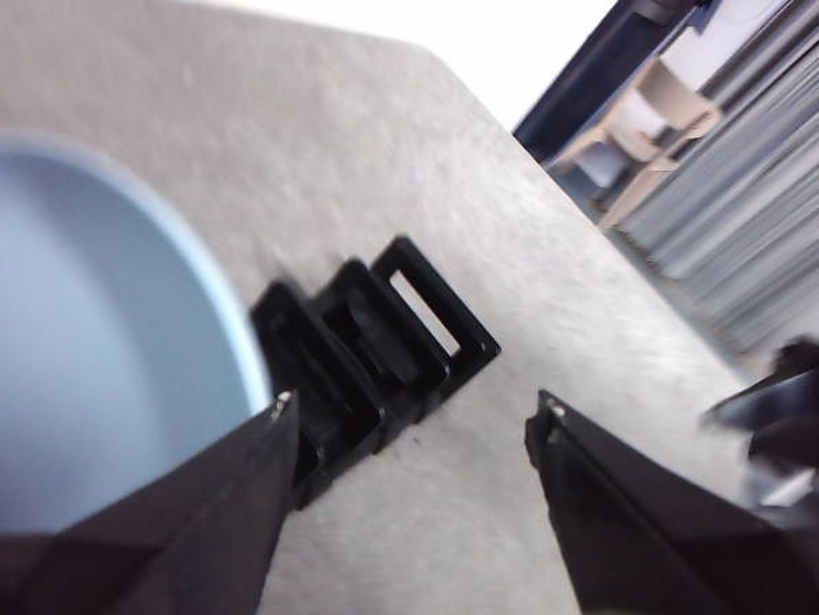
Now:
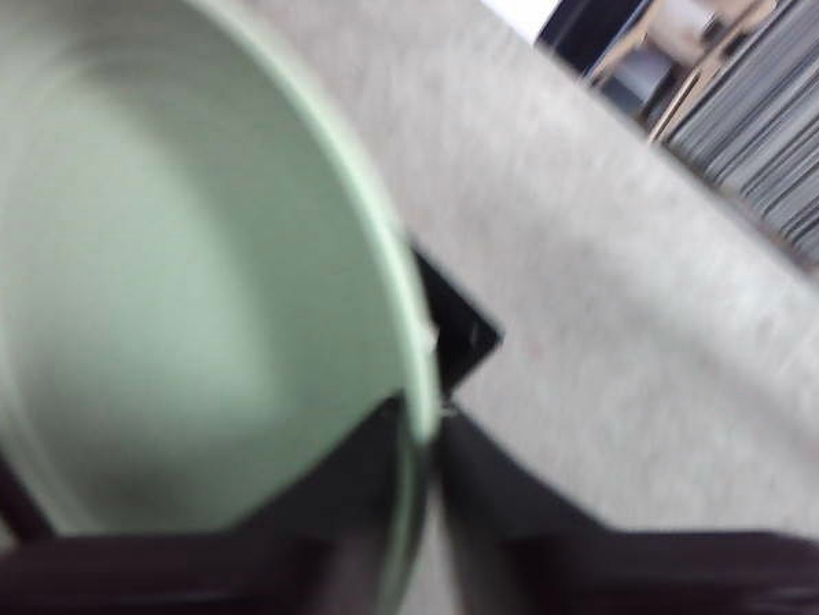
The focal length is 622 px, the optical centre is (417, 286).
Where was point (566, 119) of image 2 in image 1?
[540, 205]
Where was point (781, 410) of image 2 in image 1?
[683, 442]
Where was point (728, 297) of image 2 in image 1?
[652, 356]
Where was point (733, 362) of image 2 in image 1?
[650, 403]
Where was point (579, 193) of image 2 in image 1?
[546, 264]
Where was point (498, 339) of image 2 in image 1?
[497, 351]
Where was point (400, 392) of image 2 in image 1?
moved
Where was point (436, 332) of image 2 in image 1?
[458, 342]
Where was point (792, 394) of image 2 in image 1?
[693, 433]
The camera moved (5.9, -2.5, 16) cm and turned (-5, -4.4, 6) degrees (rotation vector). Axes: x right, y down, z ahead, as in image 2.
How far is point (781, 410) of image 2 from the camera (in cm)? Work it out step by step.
Match in image 1: (683, 442)
Lens distortion: small
With the camera's turn undone = (683, 442) rotated by (5, 4.4, -6) degrees = (749, 359)
Parallax in y = 359 - 410 = -51 px
Pixels from centre = 359 - 286 = 73 px
Depth = (focal length × move down - pixels from centre × move ahead) / parallax = (622 × (-2.5) - 73 × 16) / (-51) = (-1555 - 1168) / (-51) = -2723 / (-51) = 53.4 cm
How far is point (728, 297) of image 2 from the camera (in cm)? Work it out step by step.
Match in image 1: (652, 356)
Lens distortion: small
With the camera's turn undone = (652, 356) rotated by (5, 4.4, -6) degrees = (711, 275)
Parallax in y = 275 - 297 = -22 px
Pixels from centre = 275 - 286 = -11 px
Depth = (focal length × move down - pixels from centre × move ahead) / parallax = (622 × (-2.5) - (-11) × 16) / (-22) = (-1555 - (-176)) / (-22) = -1379 / (-22) = 62.7 cm
